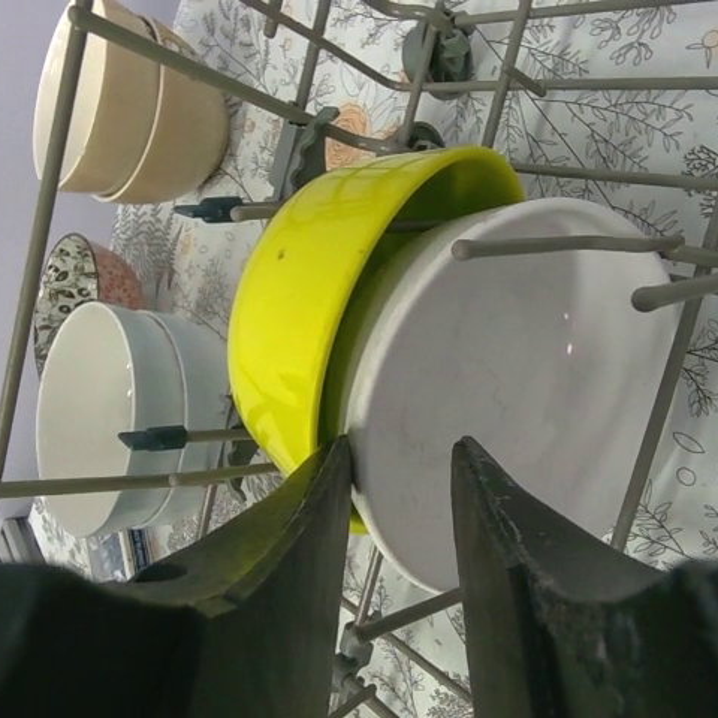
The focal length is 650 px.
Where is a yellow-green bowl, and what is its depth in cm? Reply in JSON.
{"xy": [293, 350], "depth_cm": 14.9}
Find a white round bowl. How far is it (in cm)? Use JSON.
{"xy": [114, 115], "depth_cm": 34.3}
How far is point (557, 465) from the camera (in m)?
0.197
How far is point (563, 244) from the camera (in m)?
0.159
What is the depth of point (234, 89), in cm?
22.0
